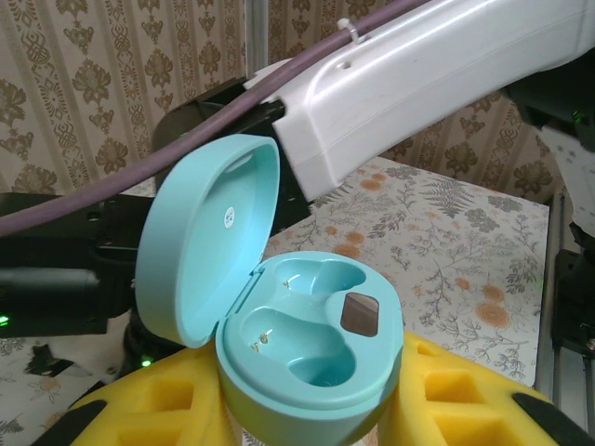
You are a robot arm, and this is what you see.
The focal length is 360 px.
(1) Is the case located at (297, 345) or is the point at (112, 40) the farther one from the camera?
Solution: The point at (112, 40)
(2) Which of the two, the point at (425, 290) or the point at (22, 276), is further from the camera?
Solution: The point at (425, 290)
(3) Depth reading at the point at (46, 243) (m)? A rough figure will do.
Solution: About 0.16m
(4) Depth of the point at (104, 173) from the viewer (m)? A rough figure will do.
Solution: About 0.69m
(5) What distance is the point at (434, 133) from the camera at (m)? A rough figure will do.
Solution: About 0.78m
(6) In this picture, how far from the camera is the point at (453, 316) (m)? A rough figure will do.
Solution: About 0.44m
